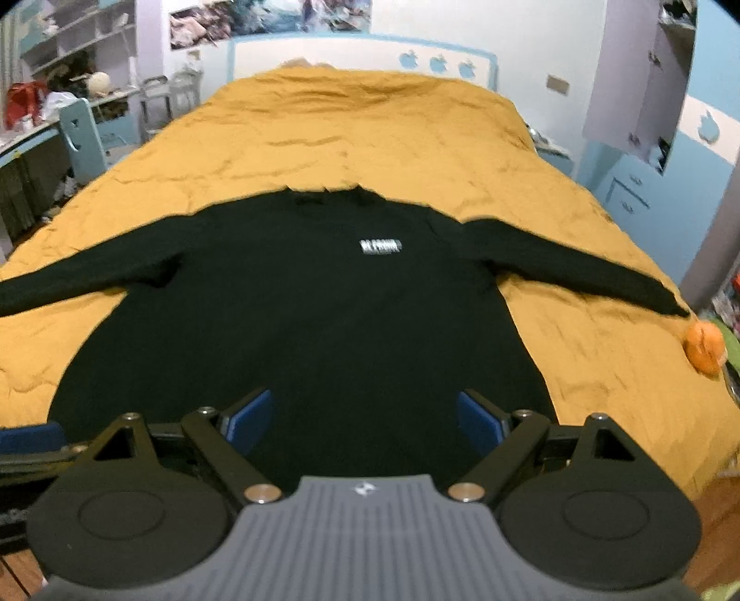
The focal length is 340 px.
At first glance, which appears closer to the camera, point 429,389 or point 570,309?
point 429,389

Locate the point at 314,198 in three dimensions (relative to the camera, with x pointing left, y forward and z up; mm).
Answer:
(115, 685, 239)

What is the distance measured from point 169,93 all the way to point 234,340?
74.47 inches

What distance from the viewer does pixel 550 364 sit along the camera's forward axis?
0.392 m

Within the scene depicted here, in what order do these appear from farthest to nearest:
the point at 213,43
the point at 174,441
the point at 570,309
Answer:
the point at 213,43 > the point at 570,309 > the point at 174,441

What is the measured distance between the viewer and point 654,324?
0.475m

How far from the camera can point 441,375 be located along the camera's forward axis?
0.378 meters

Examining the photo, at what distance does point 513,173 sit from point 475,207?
394 millimetres

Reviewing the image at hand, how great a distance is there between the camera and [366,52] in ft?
5.318

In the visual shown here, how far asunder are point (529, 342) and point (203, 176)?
33.76 inches

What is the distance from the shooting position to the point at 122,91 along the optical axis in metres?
1.358

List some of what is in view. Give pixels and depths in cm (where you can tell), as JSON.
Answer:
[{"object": "orange quilt", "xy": [370, 134], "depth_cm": 117.9}, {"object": "orange toy", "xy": [704, 347]}]

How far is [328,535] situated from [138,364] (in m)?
0.393

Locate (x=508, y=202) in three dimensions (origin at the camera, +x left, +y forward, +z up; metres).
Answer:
(-0.339, 0.775, 0.273)

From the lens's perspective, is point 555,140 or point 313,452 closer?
point 313,452

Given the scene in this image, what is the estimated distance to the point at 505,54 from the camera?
1560 mm

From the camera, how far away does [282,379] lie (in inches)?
14.14

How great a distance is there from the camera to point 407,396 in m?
0.354
